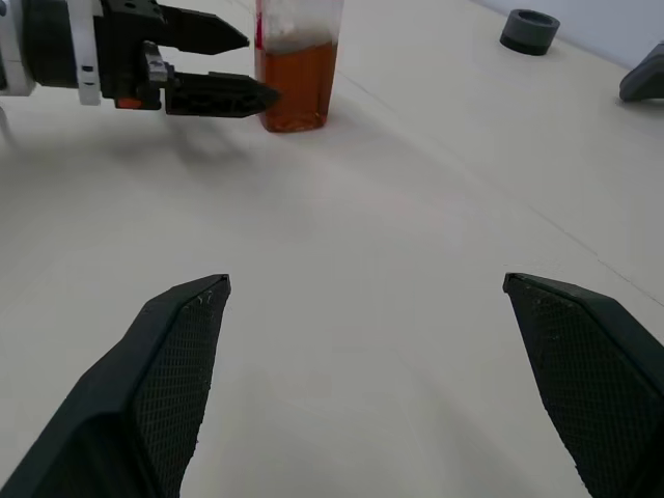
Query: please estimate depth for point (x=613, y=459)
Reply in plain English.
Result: Around 65 millimeters.
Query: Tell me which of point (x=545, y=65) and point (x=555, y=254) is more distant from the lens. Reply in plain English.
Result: Point (x=545, y=65) is further away.
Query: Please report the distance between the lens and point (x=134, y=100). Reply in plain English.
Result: About 258 millimeters.
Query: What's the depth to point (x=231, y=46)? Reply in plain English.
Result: Its depth is about 320 millimeters.
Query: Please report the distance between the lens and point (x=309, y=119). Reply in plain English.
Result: Roughly 330 millimeters from the viewpoint.
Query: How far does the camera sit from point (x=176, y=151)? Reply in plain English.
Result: It's about 297 millimeters away.
